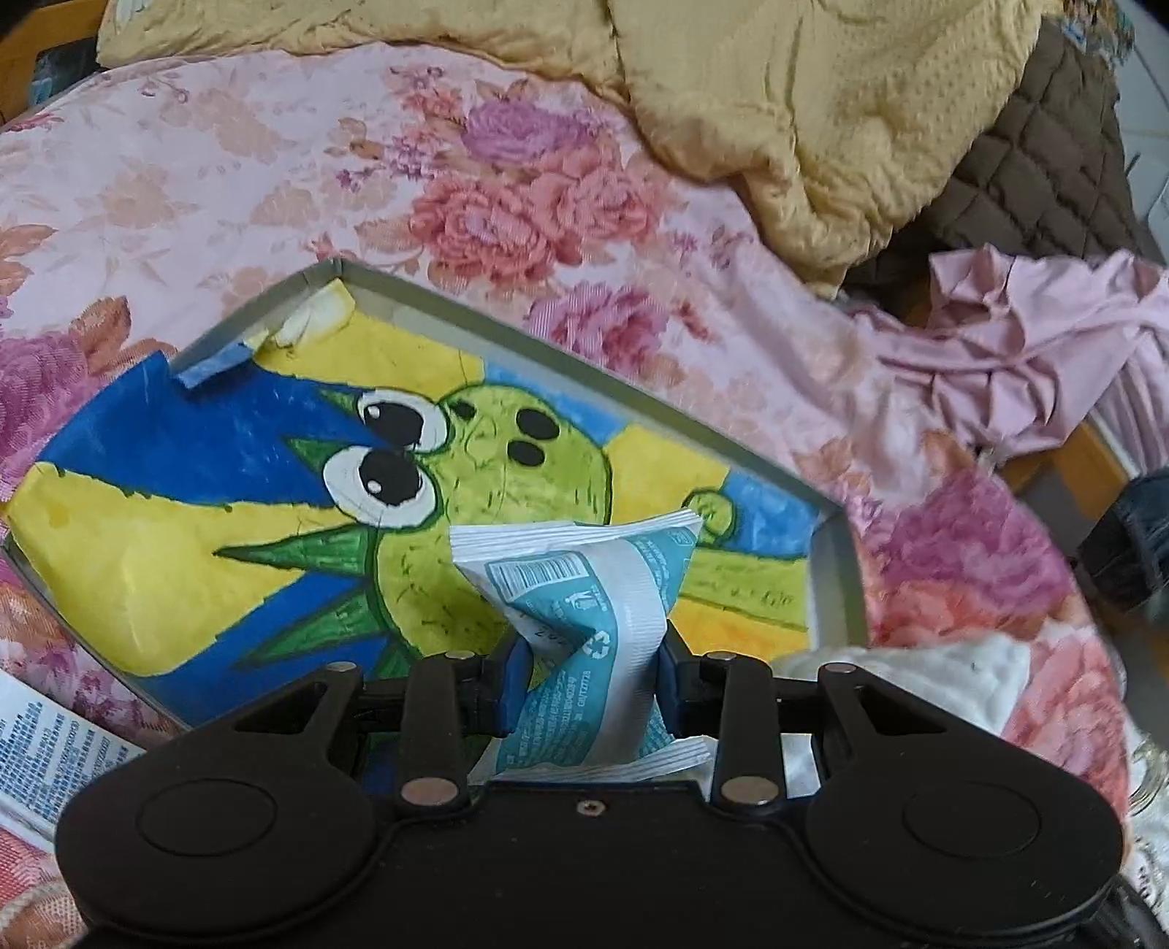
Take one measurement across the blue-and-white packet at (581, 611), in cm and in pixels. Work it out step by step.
Actual size ≈ 6.4 cm
Edges: (575, 524), (593, 768)
Apparent size = √((593 − 575)² + (768 − 524)²) = 245 px
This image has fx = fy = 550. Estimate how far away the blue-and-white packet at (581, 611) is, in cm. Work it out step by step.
Distance = focal length × actual size / apparent size = 550 × 6.4 / 245 = 14.4 cm
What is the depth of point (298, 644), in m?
0.175
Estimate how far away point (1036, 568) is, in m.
0.258
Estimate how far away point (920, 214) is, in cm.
51.8
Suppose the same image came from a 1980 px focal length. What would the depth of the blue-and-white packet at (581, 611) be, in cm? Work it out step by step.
Distance = focal length × actual size / apparent size = 1980 × 6.4 / 245 = 51.7 cm
